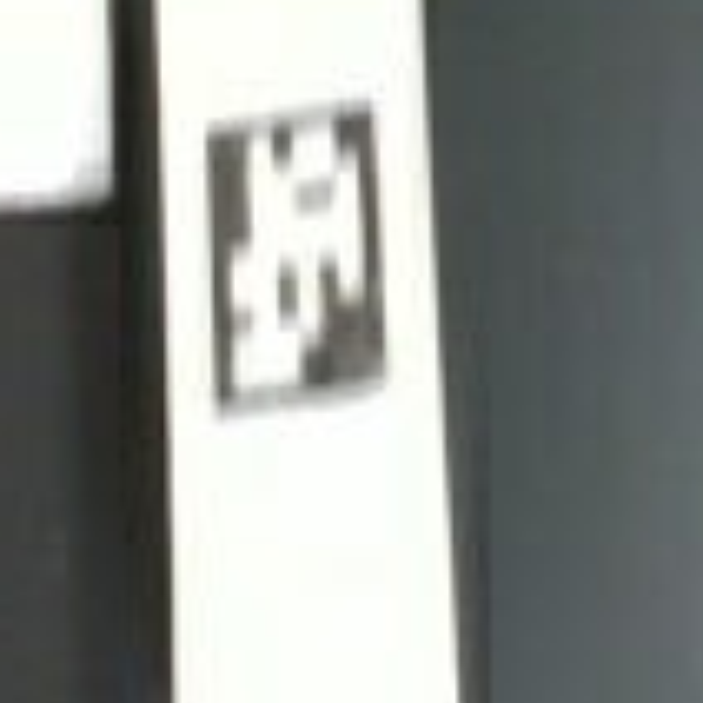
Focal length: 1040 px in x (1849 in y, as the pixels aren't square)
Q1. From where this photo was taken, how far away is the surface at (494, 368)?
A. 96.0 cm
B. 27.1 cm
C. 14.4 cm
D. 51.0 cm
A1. C. 14.4 cm

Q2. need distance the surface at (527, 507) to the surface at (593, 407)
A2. 1.2 cm.

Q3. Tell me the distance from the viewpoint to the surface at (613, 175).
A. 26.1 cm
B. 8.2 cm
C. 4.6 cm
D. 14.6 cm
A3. D. 14.6 cm

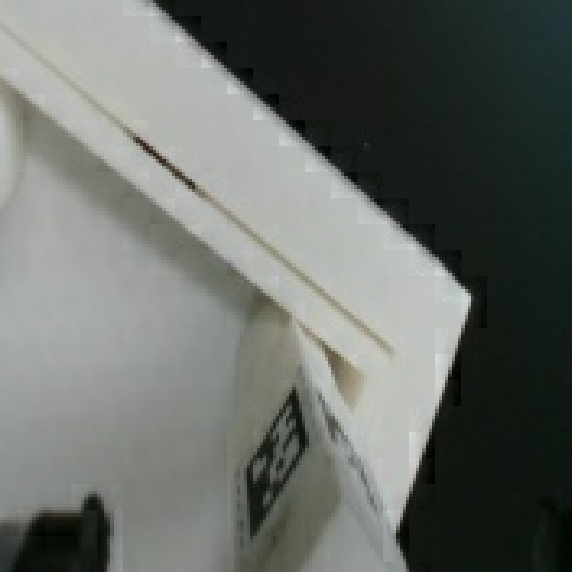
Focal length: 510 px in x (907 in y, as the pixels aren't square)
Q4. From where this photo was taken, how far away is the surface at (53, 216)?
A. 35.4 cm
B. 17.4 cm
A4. B. 17.4 cm

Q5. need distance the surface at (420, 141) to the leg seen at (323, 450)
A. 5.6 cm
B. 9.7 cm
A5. B. 9.7 cm

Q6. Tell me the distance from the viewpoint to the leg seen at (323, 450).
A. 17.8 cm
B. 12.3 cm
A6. B. 12.3 cm

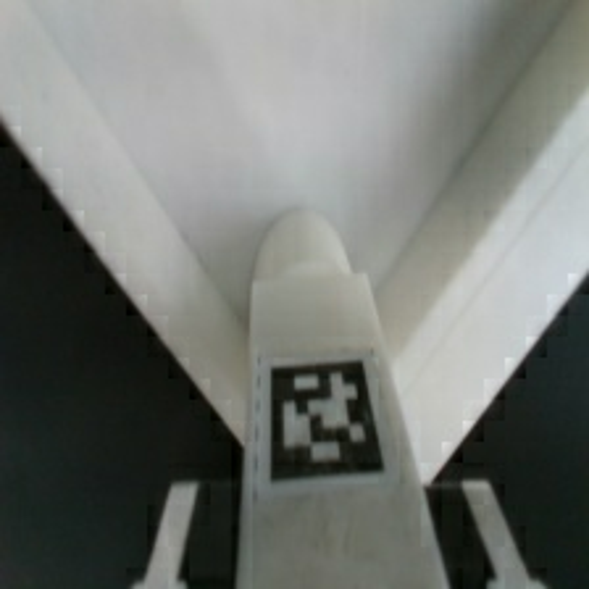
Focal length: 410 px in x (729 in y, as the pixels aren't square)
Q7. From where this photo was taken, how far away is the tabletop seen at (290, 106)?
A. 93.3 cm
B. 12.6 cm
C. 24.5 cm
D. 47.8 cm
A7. B. 12.6 cm

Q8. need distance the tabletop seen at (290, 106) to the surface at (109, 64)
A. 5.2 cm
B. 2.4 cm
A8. A. 5.2 cm

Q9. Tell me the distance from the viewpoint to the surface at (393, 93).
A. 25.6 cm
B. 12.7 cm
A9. B. 12.7 cm

